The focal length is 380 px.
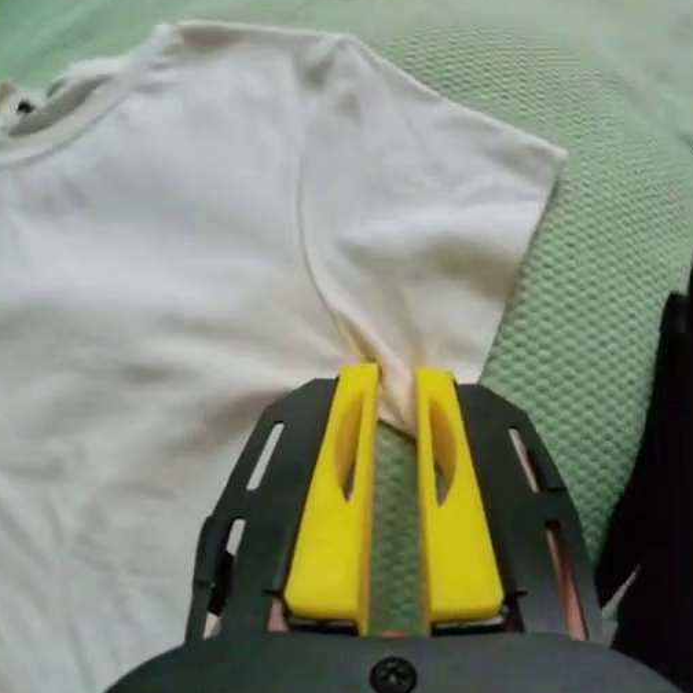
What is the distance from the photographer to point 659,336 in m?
0.15

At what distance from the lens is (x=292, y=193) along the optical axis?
0.17 meters

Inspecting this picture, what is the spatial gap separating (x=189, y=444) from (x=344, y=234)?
108 millimetres

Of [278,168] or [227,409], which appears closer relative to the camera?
[227,409]

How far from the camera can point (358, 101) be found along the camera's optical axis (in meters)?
0.18

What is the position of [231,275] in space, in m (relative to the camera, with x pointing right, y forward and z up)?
(-0.051, 0.166, 0.031)

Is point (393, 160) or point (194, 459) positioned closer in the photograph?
point (194, 459)

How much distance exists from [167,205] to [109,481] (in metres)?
0.13

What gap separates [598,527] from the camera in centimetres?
13.0

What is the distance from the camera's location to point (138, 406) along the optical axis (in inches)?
6.14

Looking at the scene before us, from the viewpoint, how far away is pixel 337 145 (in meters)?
0.18

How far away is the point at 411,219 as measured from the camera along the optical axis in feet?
0.52

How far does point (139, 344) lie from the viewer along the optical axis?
0.530 ft

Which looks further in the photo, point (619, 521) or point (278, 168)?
point (278, 168)

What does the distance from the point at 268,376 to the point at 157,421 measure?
2.10 inches

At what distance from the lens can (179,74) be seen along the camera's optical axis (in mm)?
198

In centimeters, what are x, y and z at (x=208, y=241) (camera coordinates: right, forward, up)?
(-6.4, 17.0, 4.8)

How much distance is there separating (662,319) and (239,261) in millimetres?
202

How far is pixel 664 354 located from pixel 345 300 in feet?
0.50

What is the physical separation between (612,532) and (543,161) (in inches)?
7.20

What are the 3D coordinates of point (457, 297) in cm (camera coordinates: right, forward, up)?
(4.3, 14.8, 2.0)
